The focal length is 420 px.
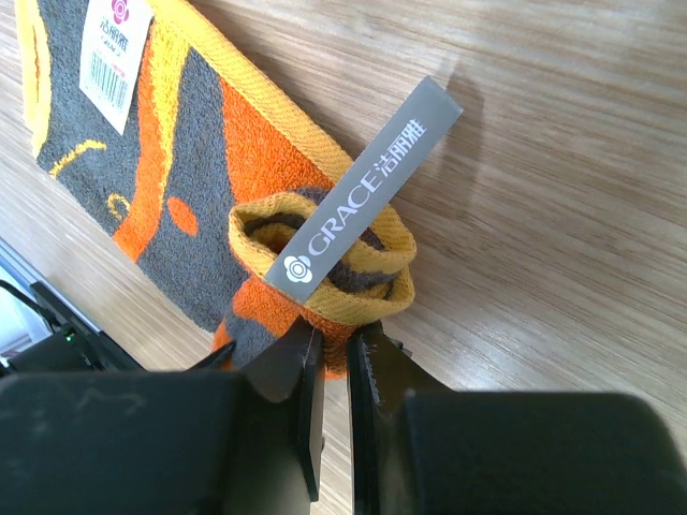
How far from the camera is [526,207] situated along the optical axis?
0.332 feet

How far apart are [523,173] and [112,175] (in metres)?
0.188

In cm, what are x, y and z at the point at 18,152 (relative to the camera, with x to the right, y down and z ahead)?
(-24.1, -7.7, 30.7)

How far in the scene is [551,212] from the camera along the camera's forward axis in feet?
0.322

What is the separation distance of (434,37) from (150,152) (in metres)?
0.129

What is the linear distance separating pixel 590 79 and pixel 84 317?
47.6 cm

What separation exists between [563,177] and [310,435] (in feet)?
0.253

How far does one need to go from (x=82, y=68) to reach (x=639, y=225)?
21.0 cm

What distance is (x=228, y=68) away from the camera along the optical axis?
12.6 cm

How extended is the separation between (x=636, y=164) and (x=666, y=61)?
0.019 metres

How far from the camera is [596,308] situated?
4.04 inches

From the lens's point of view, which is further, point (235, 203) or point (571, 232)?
point (235, 203)

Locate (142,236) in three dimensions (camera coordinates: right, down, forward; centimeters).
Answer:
(-10.1, -1.0, 20.9)

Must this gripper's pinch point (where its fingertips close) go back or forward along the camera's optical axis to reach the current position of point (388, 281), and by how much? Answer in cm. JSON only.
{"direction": "back", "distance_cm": 2.7}

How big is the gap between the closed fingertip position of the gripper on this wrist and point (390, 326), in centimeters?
2.0

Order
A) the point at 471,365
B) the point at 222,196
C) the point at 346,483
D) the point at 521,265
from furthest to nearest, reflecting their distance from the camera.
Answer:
1. the point at 346,483
2. the point at 222,196
3. the point at 471,365
4. the point at 521,265

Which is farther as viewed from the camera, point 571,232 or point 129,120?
point 129,120

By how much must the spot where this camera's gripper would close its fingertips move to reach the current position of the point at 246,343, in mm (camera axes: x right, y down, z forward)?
(-39, 18, 26)

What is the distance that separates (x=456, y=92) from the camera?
98 millimetres

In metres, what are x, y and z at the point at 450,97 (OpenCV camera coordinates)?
(0.024, -0.037, 0.096)

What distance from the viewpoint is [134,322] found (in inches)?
13.14

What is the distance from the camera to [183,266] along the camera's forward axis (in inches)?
7.82

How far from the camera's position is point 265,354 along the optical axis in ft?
0.307

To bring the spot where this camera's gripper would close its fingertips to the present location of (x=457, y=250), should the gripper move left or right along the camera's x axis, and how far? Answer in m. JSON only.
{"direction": "right", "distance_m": 0.035}

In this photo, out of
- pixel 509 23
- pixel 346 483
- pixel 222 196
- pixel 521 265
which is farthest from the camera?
pixel 346 483

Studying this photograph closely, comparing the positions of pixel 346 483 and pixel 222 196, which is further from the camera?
pixel 346 483

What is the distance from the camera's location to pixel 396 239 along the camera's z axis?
119 millimetres
